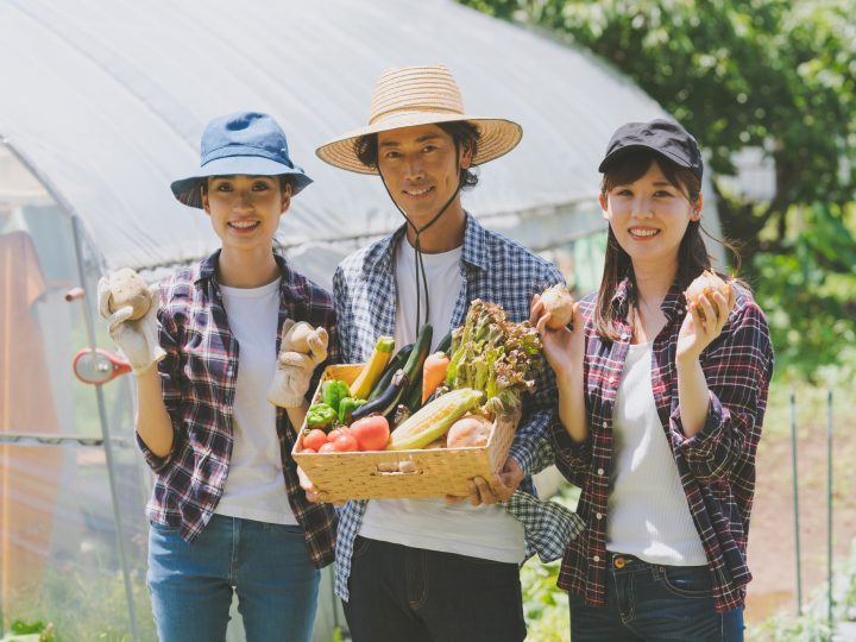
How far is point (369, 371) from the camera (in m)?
2.852
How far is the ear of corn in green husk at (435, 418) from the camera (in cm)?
266.6
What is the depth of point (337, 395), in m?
2.781
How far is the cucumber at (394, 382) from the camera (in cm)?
280.9
